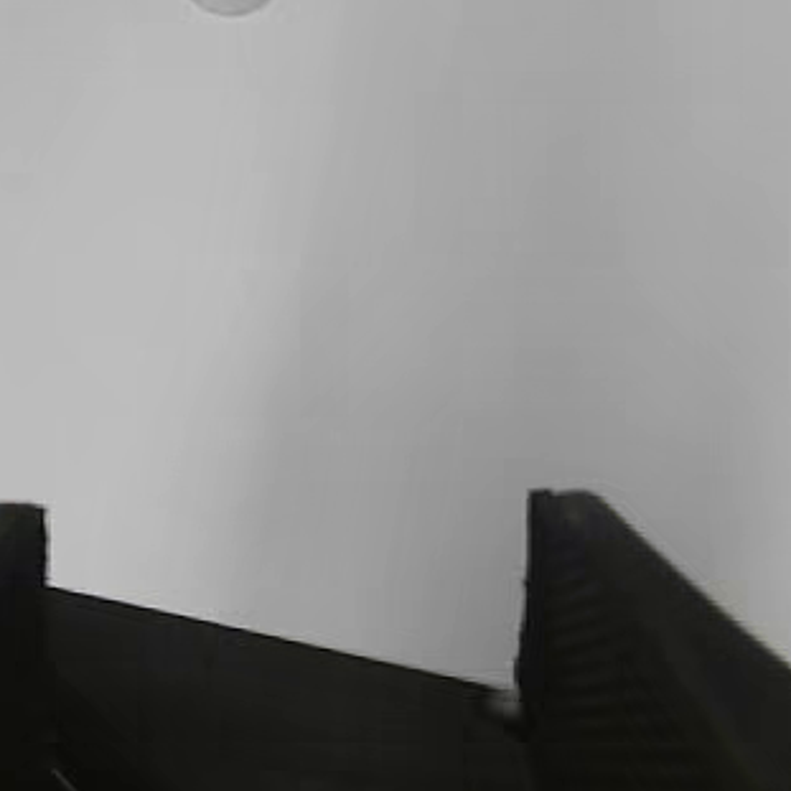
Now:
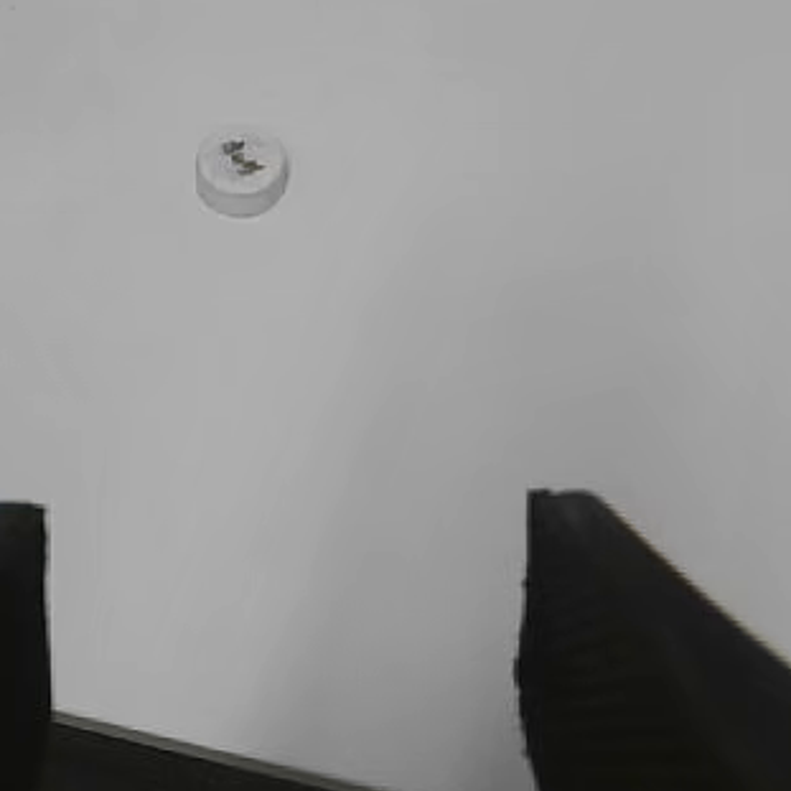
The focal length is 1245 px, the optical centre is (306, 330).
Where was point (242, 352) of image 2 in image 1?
[238, 187]
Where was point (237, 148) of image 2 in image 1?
out of view
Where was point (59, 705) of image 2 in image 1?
[60, 582]
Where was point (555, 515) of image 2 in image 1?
on the gripper
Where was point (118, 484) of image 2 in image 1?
[107, 344]
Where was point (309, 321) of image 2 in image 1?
[311, 148]
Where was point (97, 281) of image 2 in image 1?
[70, 101]
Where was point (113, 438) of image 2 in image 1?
[99, 291]
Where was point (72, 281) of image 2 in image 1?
[41, 101]
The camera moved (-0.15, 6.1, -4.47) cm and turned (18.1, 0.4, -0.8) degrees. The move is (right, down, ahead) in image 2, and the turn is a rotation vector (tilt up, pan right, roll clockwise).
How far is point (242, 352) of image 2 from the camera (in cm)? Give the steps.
In image 1: (238, 187)
Lens distortion: small
With the camera's turn undone = (238, 187) rotated by (-18.1, -0.4, 0.8) degrees = (227, 583)
Shift in y = 583 − 352 = 231 px
Pixels from centre = 583 − 330 = 253 px
Depth = (focal length × move down − pixels from centre × move ahead) / shift = (1245 × 6.1 − 253 × (-4.47)) / 231 = (7594.5 − (-1130.91)) / 231 = 8725.41 / 231 = 37.8 cm
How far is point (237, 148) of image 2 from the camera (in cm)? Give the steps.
In image 1: out of view, so can't triangulate
Estimated depth ≈ 40.3 cm
